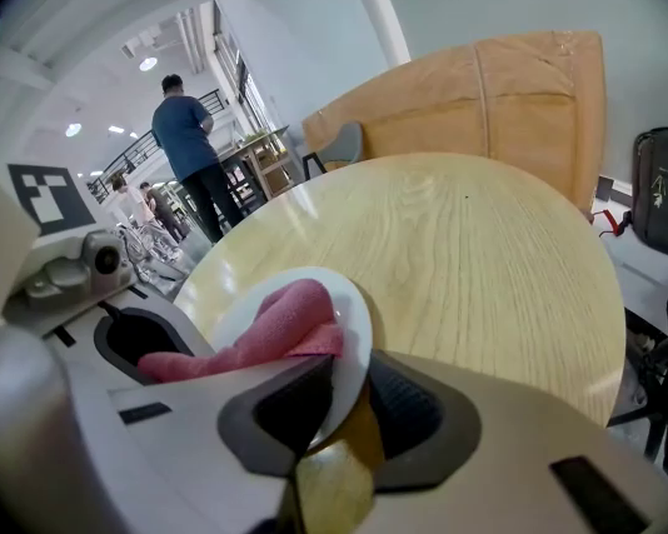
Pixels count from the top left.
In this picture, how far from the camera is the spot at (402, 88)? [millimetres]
635 millimetres
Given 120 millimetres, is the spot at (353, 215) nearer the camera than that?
No
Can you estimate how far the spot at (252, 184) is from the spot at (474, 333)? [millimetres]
2704 millimetres
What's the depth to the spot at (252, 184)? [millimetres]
2255 millimetres
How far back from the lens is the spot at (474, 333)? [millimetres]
97 millimetres
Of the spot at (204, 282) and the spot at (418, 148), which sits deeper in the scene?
The spot at (418, 148)
